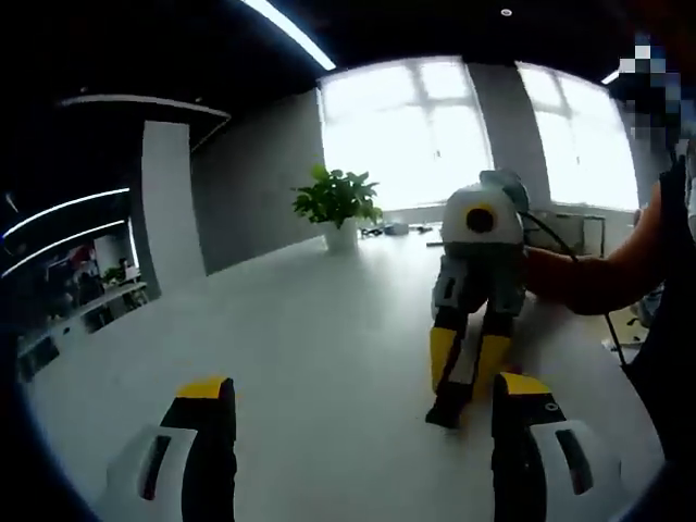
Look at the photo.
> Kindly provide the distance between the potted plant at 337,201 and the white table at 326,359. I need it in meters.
0.728 m.
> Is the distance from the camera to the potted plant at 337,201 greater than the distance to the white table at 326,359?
Yes.
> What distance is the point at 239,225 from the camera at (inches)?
107.0 in.
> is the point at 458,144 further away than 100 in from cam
No.
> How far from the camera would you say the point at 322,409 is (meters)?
0.168 m.
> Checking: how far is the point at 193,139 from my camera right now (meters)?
2.293 m.
